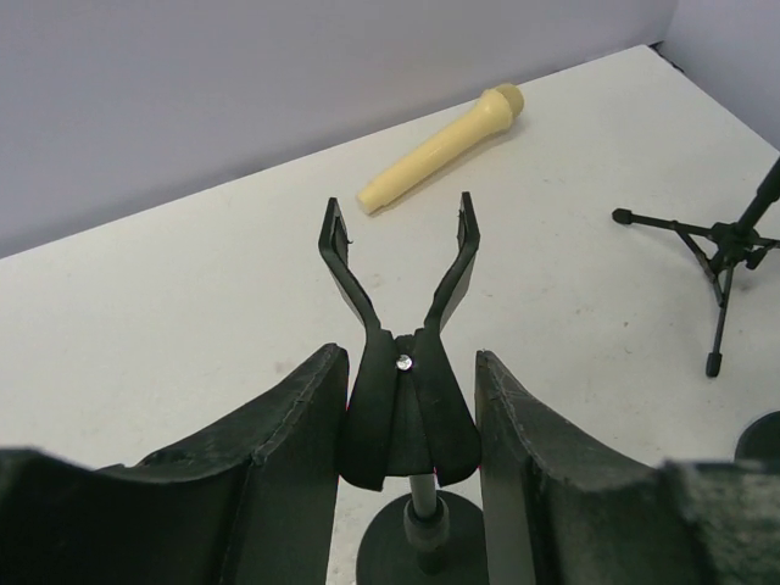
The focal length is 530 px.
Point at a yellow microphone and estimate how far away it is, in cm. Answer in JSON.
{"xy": [495, 110], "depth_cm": 60.8}
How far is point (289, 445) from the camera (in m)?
0.083
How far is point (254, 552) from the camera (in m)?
0.067
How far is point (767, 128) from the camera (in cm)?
68.2
